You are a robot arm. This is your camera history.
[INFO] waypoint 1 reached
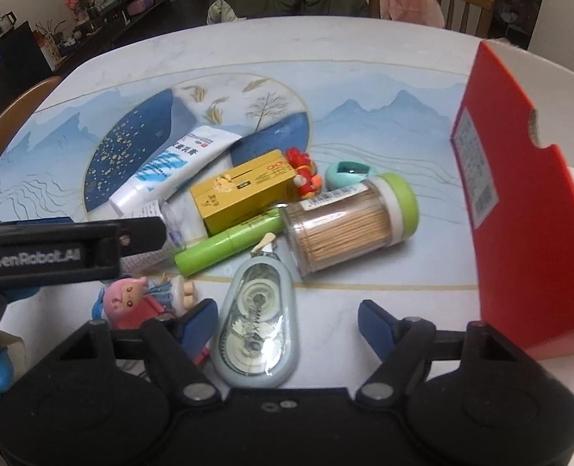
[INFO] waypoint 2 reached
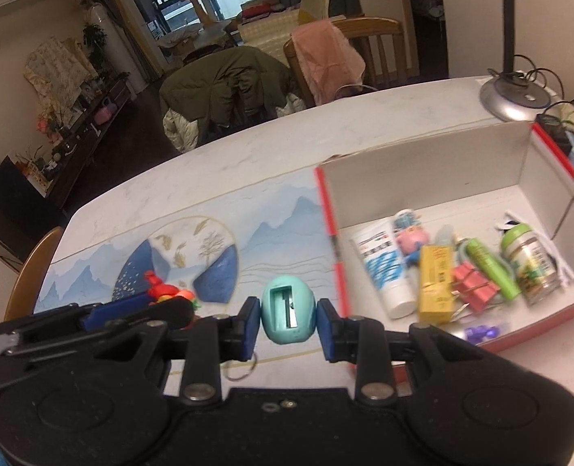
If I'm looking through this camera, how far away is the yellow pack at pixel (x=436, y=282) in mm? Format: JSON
{"estimate_mm": 257}

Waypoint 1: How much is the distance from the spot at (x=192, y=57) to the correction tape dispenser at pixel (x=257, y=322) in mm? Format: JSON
{"estimate_mm": 408}

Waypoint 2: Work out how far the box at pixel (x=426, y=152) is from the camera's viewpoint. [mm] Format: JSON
{"estimate_mm": 305}

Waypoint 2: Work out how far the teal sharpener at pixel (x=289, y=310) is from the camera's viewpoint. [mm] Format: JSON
{"estimate_mm": 142}

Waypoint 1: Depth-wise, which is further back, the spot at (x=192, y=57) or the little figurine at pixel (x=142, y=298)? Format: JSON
{"estimate": "spot at (x=192, y=57)"}

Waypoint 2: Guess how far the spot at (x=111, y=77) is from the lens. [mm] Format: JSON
{"estimate_mm": 3497}

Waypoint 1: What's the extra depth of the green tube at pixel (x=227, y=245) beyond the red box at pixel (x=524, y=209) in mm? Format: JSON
{"estimate_mm": 71}

